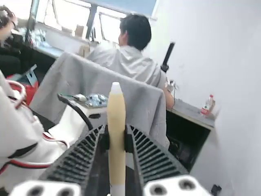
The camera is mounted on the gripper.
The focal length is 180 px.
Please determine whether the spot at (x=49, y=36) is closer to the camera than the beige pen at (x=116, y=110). no
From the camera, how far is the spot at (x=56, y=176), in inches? 3.2 in
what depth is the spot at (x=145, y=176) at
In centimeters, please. 8.2 cm
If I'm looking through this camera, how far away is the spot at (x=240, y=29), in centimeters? 161.8 cm
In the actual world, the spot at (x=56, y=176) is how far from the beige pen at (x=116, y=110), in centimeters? 5.2 cm
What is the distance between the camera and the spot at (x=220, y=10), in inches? 66.3 in
